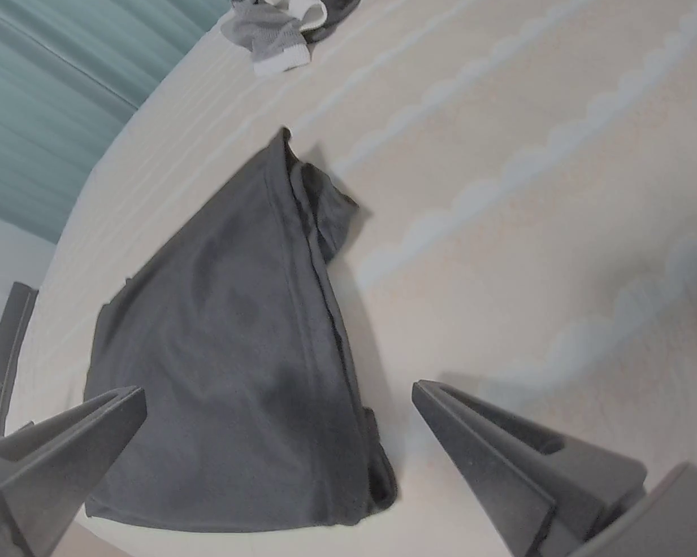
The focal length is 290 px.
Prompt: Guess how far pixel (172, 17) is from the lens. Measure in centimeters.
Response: 89.6 centimeters

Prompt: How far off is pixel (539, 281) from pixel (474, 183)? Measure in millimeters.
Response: 55 millimeters

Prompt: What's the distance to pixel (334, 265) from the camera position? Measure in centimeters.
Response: 16.2 centimeters

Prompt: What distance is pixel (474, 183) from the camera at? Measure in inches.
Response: 5.4 inches

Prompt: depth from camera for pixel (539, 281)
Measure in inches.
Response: 4.4 inches

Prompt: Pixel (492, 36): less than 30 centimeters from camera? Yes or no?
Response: yes

